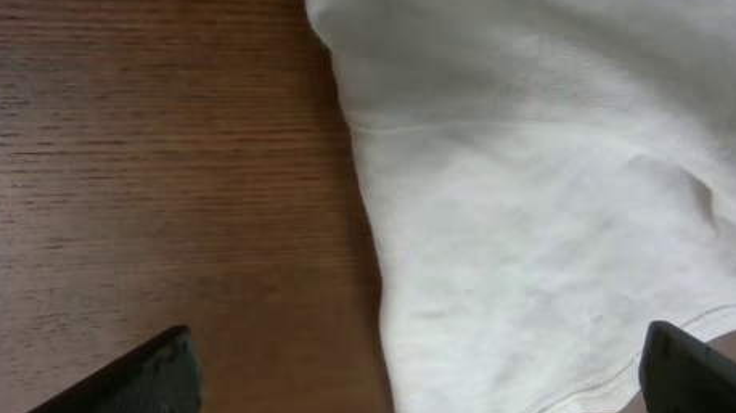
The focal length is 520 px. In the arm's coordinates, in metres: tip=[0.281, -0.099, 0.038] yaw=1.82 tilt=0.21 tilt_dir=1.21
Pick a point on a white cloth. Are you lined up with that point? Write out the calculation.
White cloth: at (635, 49)
Going straight down, the gripper lands at: (389, 200)
Offset right in the image ≈ 0.062 m
Offset up in the image ≈ 0.036 m
Image right, in the arm's axes = (cos(yaw), sin(yaw)) = (cos(1.82), sin(1.82)) = (-0.247, 0.969)
Image up, in the arm's axes = (-sin(yaw), cos(yaw)) = (-0.969, -0.247)
Move = offset right × image right + offset up × image up = 0.062 × (-0.247, 0.969) + 0.036 × (-0.969, -0.247) = (-0.050, 0.051) m
Target = tip + move = (0.281, -0.099) + (-0.050, 0.051) = (0.231, -0.048) m
Distance to move = √((-0.050)² + 0.051²) = 0.071 m
Lined up (within 0.02 m)? 0.071 ≥ 0.02, so no
